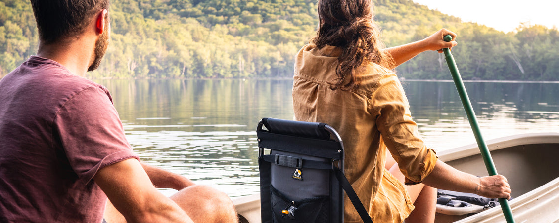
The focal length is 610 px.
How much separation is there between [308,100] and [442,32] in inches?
40.7

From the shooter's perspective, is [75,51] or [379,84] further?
[379,84]

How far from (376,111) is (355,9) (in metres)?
0.49

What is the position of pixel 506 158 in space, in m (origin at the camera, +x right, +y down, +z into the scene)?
(2.35, 0.48, 6.16)

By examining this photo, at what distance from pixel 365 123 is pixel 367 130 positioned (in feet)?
0.16

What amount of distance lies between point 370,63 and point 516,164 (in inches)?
158

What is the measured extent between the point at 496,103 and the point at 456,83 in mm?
25578

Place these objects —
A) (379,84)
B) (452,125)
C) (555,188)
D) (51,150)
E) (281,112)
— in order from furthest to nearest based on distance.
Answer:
(281,112), (452,125), (555,188), (379,84), (51,150)

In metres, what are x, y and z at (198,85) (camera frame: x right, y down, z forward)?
(-8.37, -2.66, 64.38)

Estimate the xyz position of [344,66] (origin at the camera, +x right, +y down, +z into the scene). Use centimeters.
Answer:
(30, -21, 280)

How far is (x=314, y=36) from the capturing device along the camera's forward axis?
9.87ft

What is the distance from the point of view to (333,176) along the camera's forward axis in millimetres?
2901

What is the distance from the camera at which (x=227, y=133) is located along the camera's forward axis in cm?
1442

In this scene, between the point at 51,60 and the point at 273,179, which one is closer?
the point at 51,60

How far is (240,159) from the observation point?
33.5 ft

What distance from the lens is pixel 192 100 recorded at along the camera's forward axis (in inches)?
1219

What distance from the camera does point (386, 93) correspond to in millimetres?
2825

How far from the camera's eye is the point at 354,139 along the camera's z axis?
2.91m

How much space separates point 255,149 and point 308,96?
859 cm

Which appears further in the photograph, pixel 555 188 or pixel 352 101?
pixel 555 188

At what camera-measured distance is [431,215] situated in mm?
3717

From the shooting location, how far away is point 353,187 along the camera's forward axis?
3019mm

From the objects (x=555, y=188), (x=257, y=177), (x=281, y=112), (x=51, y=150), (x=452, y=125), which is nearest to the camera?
(x=51, y=150)
